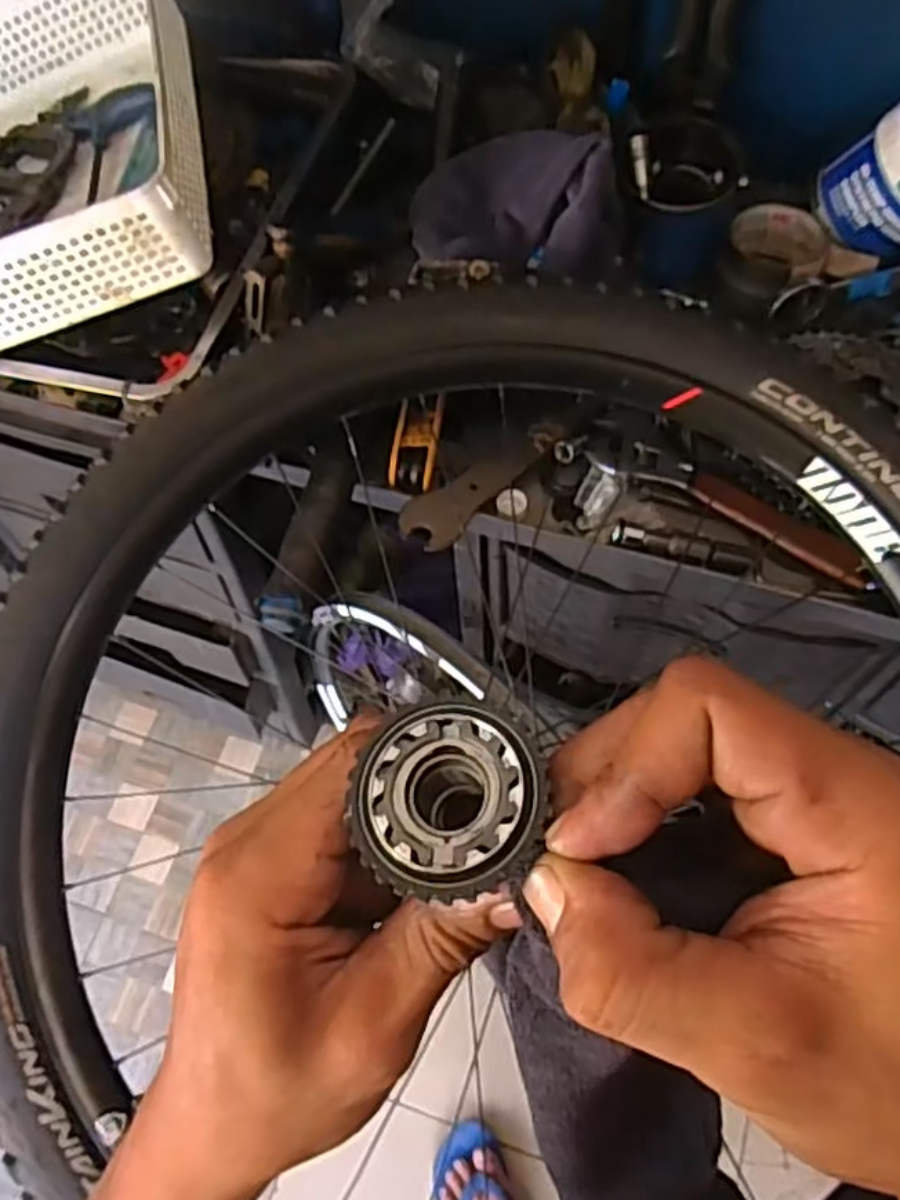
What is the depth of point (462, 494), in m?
0.666
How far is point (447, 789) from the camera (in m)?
0.203
